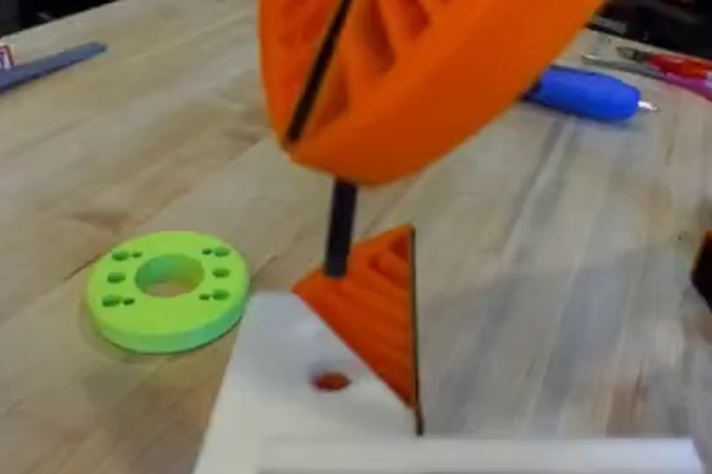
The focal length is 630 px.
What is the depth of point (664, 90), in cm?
75.9
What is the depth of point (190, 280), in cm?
38.6
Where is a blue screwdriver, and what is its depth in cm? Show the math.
Pixel: (578, 92)
Endpoints: (586, 117), (596, 72)
Size in the image = sqrt((596 - 586)^2 + (117 - 72)^2) = 46 px
True size ≈ 4.7 cm
Depth = focal length * true size / size in the image = 630 * 4.7 / 46 = 64.4 cm
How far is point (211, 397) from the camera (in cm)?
32.8
